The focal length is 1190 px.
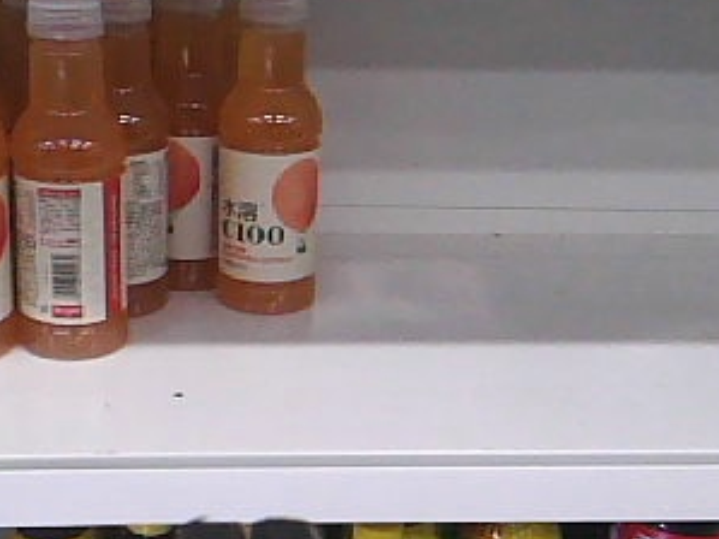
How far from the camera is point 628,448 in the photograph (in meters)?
0.617

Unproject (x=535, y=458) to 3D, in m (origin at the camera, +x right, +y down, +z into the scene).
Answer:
(0.086, 0.094, 0.601)

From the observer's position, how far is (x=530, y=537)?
0.781 metres

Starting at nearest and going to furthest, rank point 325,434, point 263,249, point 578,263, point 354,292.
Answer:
1. point 325,434
2. point 263,249
3. point 354,292
4. point 578,263

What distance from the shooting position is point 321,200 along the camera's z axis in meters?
0.899

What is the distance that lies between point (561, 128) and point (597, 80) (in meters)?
0.042

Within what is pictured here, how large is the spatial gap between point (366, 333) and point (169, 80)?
0.196 m

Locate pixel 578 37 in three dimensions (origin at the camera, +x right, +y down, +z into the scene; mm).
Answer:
(155, -166, 885)

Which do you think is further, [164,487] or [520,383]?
[520,383]

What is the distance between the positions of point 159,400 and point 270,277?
13.7 centimetres

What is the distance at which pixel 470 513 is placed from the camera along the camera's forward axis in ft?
1.950

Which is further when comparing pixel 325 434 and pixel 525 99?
pixel 525 99

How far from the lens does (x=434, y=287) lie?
2.649 feet

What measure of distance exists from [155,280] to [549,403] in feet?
0.812

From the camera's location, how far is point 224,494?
57.4 centimetres

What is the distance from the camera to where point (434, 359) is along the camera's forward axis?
0.702 meters

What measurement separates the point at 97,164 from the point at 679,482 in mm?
340

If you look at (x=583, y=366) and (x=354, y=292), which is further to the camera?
(x=354, y=292)

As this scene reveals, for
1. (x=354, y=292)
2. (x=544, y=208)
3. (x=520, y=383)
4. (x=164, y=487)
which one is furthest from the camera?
(x=544, y=208)

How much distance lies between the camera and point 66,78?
2.029 ft

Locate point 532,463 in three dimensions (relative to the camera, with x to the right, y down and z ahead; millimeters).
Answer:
(85, 96, 599)

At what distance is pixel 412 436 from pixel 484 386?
7.9 centimetres

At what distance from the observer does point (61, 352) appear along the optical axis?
65.7 cm
